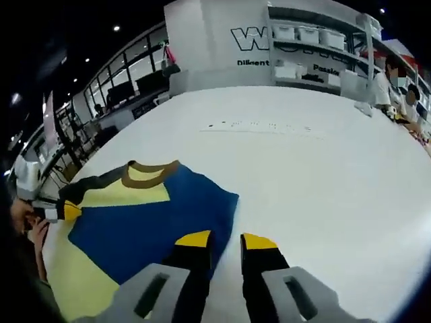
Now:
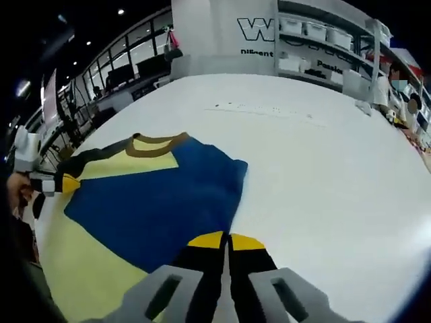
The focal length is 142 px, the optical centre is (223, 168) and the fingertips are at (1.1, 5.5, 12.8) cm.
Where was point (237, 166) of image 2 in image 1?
[228, 199]
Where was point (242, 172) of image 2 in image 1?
[233, 205]
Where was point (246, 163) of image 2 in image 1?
[237, 194]
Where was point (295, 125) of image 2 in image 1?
[292, 142]
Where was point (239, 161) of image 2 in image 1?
[230, 194]
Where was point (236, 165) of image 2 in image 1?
[226, 198]
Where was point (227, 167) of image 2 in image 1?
[218, 199]
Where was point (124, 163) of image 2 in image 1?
[120, 193]
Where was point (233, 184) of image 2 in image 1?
[224, 218]
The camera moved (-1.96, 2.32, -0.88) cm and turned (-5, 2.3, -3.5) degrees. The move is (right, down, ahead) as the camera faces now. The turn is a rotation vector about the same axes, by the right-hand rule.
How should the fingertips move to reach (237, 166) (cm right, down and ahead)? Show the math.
In image 1: (228, 199)
Lens distortion: small
Corrected for the turn = (228, 199) rotated by (5, -2.3, 3.5) degrees = (221, 186)
Disparity in y = 186 - 166 = 20 px
Pixels from centre = 186 - 168 = 18 px
Depth = (focal length * move down - pixels from centre * move ahead) / disparity = (142 * 2.32 - 18 * (-0.88)) / 20 = (329.44 - (-15.84)) / 20 = 345.28 / 20 = 17.3 cm
Right of the camera = (x - centre x) * depth / focal length = (237 - 223) * 17.3 / 142 = 1.7 cm
Down from the camera = (y - centre y) * depth / focal length = (166 - 168) * 17.3 / 142 = -0.2 cm
From the fingertips = (right, down, depth) - fingertips = (1.7, -0.2, 17.3) - (1.1, 5.5, 12.8) = (0.6, -5.7, 4.5) cm
Would the fingertips close on that exact spot? no
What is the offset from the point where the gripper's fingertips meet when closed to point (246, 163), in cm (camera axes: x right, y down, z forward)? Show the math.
In image 1: (237, 194)
Lens distortion: small
Corrected for the turn = (237, 194) rotated by (5, -2.3, 3.5) degrees = (230, 182)
Disparity in y = 182 - 163 = 19 px
Pixels from centre = 182 - 168 = 14 px
Depth = (focal length * move down - pixels from centre * move ahead) / disparity = (142 * 2.32 - 14 * (-0.88)) / 19 = (329.44 - (-12.32)) / 19 = 341.76 / 19 = 18.0 cm
Right of the camera = (x - centre x) * depth / focal length = (246 - 223) * 18.0 / 142 = 2.9 cm
Down from the camera = (y - centre y) * depth / focal length = (163 - 168) * 18.0 / 142 = -0.6 cm
From the fingertips = (right, down, depth) - fingertips = (2.9, -0.6, 18.0) - (1.1, 5.5, 12.8) = (1.8, -6.1, 5.2) cm
Would the fingertips close on that exact spot? no
